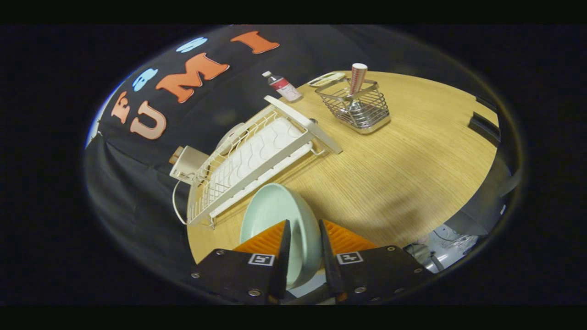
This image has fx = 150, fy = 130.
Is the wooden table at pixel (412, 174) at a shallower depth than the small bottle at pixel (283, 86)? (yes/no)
Yes.
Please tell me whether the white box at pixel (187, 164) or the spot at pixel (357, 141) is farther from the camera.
white box at pixel (187, 164)
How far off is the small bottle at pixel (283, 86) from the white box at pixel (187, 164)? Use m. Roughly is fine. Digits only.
0.51
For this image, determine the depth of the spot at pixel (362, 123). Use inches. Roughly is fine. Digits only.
9
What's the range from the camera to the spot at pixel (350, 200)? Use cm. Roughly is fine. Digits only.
21
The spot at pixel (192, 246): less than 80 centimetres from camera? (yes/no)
Yes.
